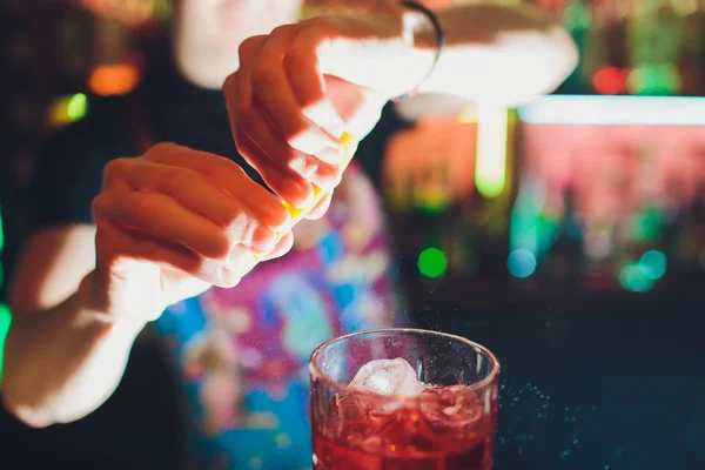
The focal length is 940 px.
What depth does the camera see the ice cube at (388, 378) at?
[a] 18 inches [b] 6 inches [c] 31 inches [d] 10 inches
[a] 18 inches
